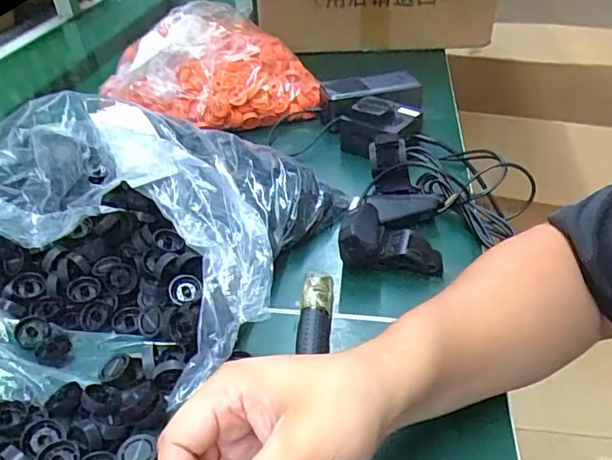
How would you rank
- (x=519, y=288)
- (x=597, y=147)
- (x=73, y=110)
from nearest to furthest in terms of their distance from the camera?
(x=519, y=288) → (x=73, y=110) → (x=597, y=147)

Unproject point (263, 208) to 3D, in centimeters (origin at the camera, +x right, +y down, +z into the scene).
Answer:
(-3.7, -1.8, 44.9)

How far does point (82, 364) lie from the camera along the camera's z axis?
38.7 cm

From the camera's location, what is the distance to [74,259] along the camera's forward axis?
44.5cm

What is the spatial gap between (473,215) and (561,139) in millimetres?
921

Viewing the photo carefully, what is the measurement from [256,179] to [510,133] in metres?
0.931

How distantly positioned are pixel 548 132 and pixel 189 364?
1.161m

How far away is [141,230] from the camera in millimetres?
455

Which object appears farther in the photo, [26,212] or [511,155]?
[511,155]

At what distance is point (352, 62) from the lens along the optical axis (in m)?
0.895

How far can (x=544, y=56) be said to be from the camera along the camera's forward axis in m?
1.415

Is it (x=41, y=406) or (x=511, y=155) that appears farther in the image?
(x=511, y=155)

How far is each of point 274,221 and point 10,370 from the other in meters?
0.231

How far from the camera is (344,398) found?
0.242m

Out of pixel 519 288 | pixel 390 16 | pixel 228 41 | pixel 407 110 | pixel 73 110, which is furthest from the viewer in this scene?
pixel 390 16

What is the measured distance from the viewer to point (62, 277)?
436 millimetres

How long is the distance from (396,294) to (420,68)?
55.3 centimetres

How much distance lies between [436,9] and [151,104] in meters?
0.544

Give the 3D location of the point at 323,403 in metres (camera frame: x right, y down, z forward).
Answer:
(0.008, 0.081, 0.238)

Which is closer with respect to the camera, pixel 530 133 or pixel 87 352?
pixel 87 352

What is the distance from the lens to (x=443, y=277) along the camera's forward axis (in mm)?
449

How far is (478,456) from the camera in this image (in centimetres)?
31.4

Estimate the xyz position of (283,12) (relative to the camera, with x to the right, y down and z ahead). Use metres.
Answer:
(-0.039, -0.372, 0.882)
